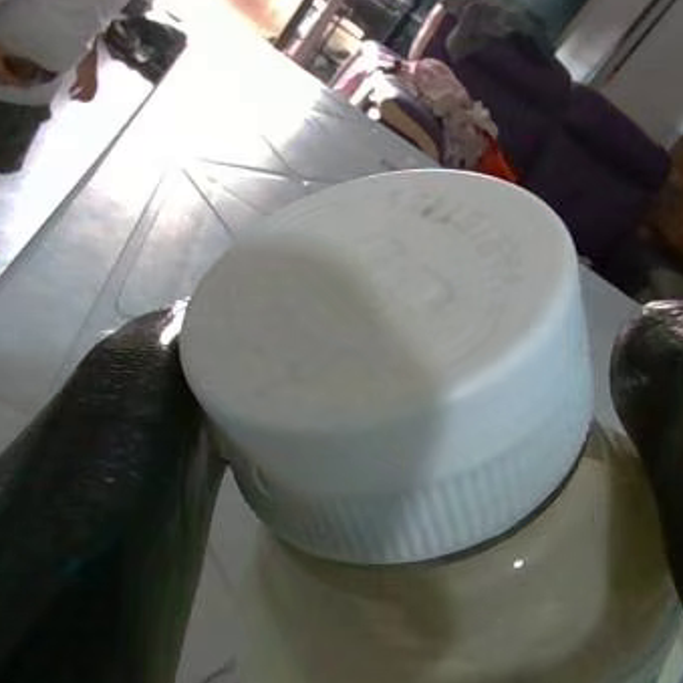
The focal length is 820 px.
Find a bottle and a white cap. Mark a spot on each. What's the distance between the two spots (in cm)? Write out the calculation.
Bottle: pixel (456, 589), depth ≈ 7.6 cm
White cap: pixel (383, 347), depth ≈ 7.0 cm
Gap in the image plane ≈ 2.4 cm
Depth gap = 7.6 - 7.0 = 0.6 cm
Total distance = sqrt(gap in the image plane^2 + depth gap^2) = sqrt(2.4^2 + 0.6^2) = 2.5 cm
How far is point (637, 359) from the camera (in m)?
0.087
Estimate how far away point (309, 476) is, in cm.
6.9
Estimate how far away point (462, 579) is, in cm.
7.6
